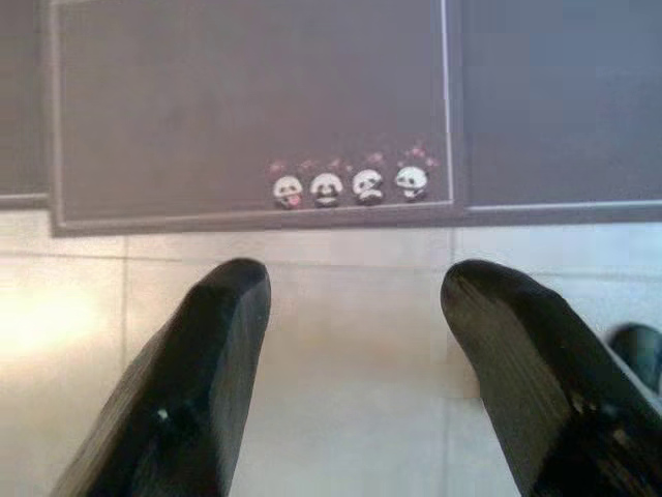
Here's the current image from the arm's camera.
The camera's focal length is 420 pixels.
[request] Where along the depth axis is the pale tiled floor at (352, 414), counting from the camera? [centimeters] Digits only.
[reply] 65.7
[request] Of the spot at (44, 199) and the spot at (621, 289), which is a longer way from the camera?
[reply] spot at (44, 199)
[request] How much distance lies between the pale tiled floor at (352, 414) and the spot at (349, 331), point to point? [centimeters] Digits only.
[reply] 13.2
